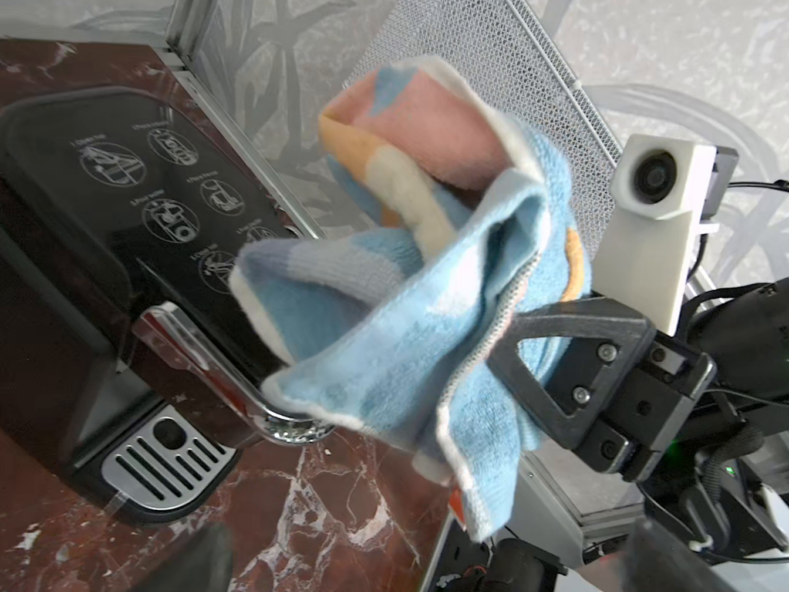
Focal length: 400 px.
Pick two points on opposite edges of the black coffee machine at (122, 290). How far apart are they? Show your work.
Actual span ≈ 28.2 cm
Opposite edges: (83, 90), (168, 521)
Apparent span = √((168 - 83)² + (521 - 90)²) = 439 px
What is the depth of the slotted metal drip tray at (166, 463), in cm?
31.0
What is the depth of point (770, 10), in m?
0.37
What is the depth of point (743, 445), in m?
0.22
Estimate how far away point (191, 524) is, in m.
0.34
